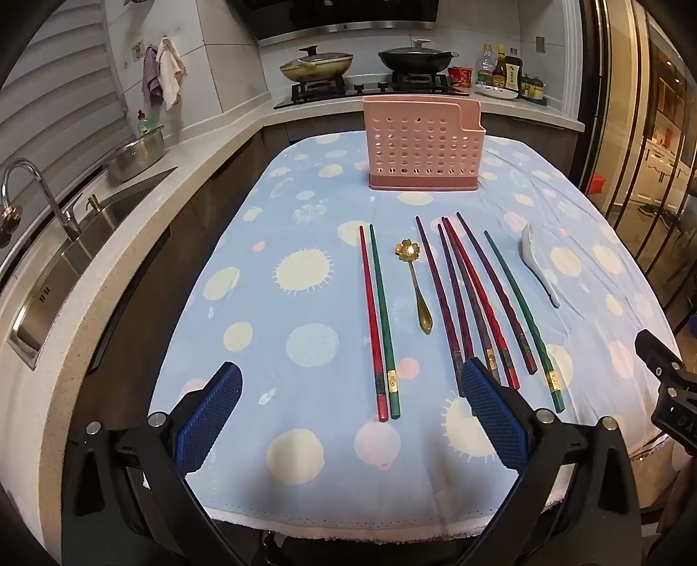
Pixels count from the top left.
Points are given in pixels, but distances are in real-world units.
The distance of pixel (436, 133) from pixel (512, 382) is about thirty-three centimetres.
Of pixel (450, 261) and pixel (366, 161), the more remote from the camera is pixel (366, 161).
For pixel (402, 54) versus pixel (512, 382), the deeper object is pixel (402, 54).
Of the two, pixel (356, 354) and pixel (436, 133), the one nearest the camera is pixel (356, 354).
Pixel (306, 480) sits fifteen centimetres from the camera.
